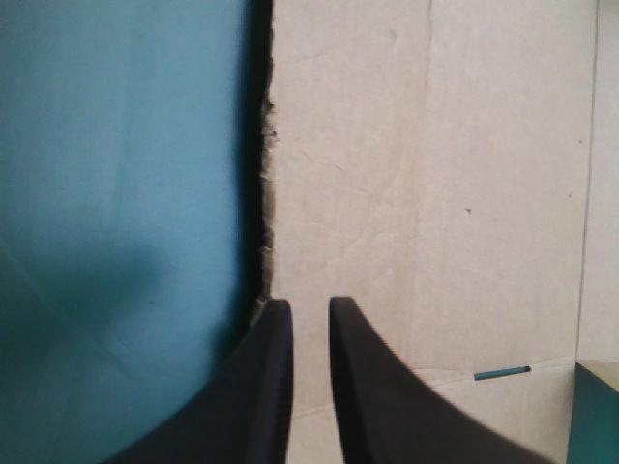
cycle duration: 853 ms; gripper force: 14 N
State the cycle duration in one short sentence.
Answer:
The cycle duration is 853 ms.
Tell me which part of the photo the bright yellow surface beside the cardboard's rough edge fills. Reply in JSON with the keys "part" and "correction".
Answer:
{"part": "left side", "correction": "The surface is dark teal, not bright yellow."}
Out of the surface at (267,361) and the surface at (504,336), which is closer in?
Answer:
the surface at (267,361)
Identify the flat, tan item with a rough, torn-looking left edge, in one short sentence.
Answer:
It is a piece of cardboard.
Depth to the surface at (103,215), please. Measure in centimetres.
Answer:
16 centimeters
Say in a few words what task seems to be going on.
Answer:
Unclear; perhaps handling cardboard
